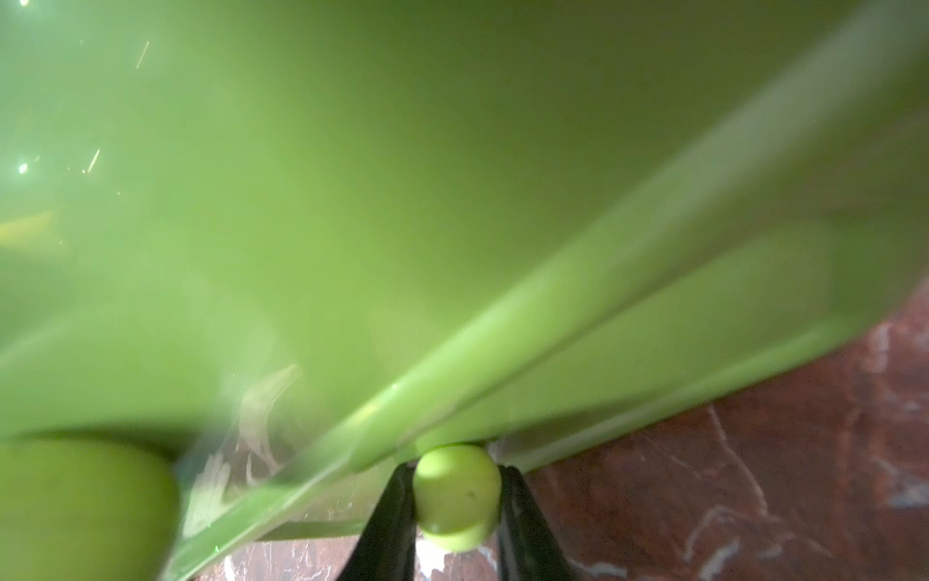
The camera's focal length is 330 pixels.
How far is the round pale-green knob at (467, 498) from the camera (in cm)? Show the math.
Actual span ~ 2.1 cm
Opposite edges: (413, 498), (501, 498)
Apparent span = 501 - 413 = 88 px
Depth = focal length * actual span / apparent span = 330 * 2.1 / 88 = 7.9 cm
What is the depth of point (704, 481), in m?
0.084
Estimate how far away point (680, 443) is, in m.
0.090
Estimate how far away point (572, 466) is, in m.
0.107
